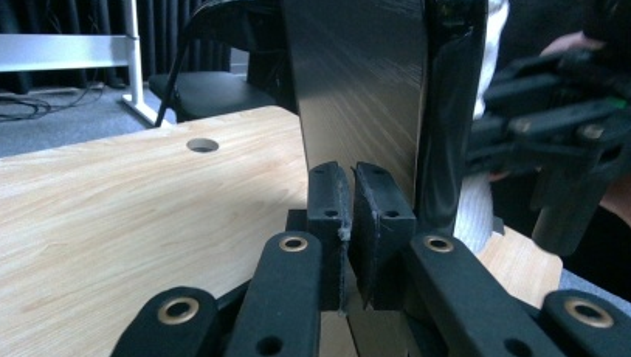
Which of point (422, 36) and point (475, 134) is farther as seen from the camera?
point (475, 134)

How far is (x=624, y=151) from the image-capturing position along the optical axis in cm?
12.4

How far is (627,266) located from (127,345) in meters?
1.485

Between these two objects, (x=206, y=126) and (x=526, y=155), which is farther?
(x=206, y=126)

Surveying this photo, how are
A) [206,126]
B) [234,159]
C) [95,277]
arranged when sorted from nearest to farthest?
[95,277] < [234,159] < [206,126]

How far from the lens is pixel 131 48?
1678 millimetres

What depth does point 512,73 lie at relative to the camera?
0.534 ft

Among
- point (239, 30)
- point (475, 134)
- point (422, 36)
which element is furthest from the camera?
point (239, 30)

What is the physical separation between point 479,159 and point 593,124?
0.134 ft

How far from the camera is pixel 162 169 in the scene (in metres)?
0.462

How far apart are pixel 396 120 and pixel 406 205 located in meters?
0.031

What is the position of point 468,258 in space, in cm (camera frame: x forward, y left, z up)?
(6.8, -3.1, -1.6)

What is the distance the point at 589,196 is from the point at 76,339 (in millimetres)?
355

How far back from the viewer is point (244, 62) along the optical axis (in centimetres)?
274.9

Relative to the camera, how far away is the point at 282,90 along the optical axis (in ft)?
4.548

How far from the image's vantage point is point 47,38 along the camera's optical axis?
4.879ft

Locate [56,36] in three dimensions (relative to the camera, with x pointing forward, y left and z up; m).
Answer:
(1.509, 1.169, 0.641)

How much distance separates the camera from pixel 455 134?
0.099m

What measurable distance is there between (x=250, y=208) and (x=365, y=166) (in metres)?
0.345

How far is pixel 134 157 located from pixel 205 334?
0.487 m

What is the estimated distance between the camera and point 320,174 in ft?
0.350

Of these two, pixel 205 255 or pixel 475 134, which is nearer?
pixel 475 134

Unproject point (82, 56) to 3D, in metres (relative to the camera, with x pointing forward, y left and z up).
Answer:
(1.626, 1.132, 0.593)
